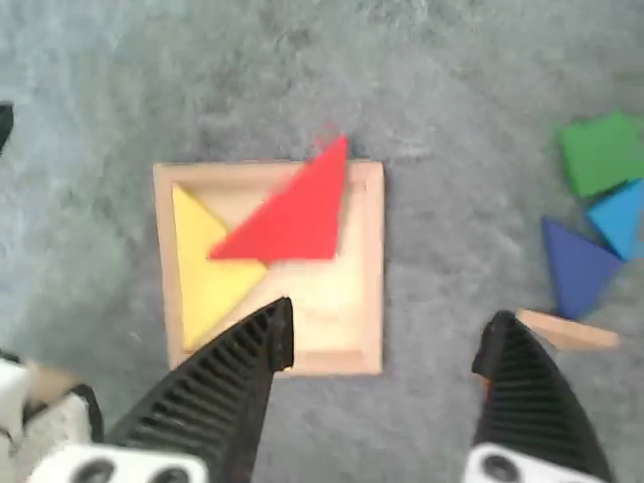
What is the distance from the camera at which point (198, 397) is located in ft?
0.291

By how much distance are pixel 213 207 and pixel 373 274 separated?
9.4 cm

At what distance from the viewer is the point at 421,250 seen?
0.252 meters

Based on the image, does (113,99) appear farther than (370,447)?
No

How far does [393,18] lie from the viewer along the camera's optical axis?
0.231 meters

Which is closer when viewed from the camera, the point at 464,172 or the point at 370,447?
the point at 464,172

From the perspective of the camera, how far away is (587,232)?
246mm

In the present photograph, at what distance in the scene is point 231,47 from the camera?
9.29 inches

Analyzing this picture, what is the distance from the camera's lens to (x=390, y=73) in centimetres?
23.5

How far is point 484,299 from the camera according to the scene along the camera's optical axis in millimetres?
255

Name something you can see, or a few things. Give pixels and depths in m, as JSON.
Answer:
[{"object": "yellow triangle", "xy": [206, 277], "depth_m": 0.250}, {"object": "square wooden tray", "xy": [367, 262], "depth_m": 0.246}, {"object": "red triangle", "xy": [293, 215], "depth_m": 0.242}]

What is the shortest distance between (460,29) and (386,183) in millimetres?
85

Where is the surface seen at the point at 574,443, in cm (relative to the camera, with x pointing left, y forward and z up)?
(-4.2, 8.0, -3.5)

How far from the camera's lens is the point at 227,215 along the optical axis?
248 mm

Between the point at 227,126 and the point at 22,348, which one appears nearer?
the point at 227,126

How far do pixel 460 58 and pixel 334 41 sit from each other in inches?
2.56

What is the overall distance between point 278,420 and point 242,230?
4.65 inches

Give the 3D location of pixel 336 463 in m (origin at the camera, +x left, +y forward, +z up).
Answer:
(-0.003, 0.277, -0.135)
